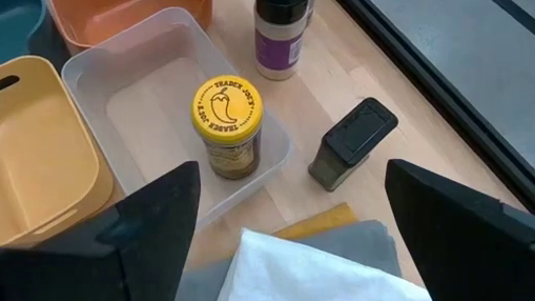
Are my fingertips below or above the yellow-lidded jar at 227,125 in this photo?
In the photo, the fingertips are below the yellow-lidded jar at 227,125.
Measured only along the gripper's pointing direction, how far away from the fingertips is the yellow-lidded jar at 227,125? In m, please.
About 0.115 meters along the axis.
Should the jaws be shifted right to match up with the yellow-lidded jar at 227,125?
no
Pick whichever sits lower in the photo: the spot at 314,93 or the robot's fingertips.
The robot's fingertips are lower in the photo.
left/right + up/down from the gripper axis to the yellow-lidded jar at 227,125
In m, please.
The gripper should go 0.031 meters to the left and 0.027 meters down.
